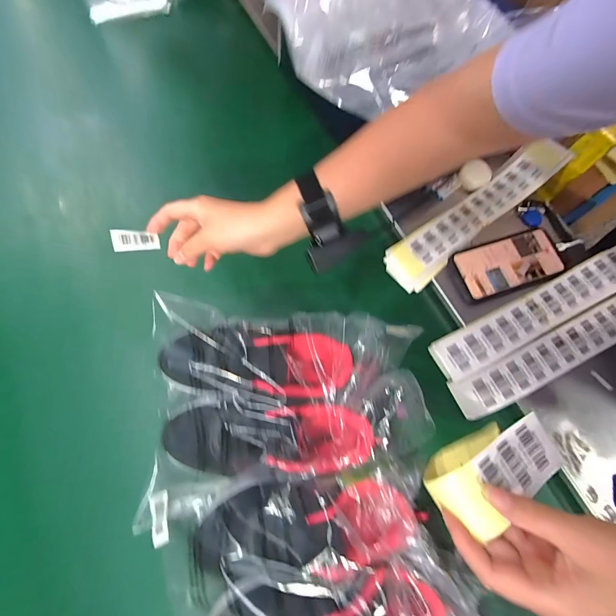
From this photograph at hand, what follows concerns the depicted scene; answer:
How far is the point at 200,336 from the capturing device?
40.6cm

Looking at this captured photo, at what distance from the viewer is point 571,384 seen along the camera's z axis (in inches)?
17.39

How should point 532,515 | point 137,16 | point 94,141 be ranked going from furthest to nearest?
point 137,16, point 94,141, point 532,515

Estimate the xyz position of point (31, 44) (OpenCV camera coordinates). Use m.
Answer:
(-0.495, -0.473, 0.589)

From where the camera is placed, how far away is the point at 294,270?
1.667 feet

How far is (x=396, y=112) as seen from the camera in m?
0.303

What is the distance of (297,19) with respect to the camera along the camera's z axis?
1.508 ft

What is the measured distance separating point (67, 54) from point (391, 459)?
88.5cm

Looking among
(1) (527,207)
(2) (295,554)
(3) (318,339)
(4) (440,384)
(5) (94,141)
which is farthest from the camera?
(5) (94,141)

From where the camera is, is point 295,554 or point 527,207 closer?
point 295,554

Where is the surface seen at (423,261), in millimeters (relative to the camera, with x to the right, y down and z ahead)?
(170, -69, 485)

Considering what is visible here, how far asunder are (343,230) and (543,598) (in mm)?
332

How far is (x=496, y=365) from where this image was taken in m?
0.434

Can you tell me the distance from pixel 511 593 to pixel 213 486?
1.023 feet

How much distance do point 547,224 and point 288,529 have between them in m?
0.567

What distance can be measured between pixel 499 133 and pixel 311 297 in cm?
30.4

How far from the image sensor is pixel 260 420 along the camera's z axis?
36.3 centimetres

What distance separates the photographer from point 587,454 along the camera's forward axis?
416 mm

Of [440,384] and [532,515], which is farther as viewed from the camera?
[440,384]

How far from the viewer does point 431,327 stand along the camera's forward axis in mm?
484

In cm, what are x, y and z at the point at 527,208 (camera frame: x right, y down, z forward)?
(34.4, -15.5, 51.4)

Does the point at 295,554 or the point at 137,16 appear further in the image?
the point at 137,16

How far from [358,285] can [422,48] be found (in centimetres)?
35.8
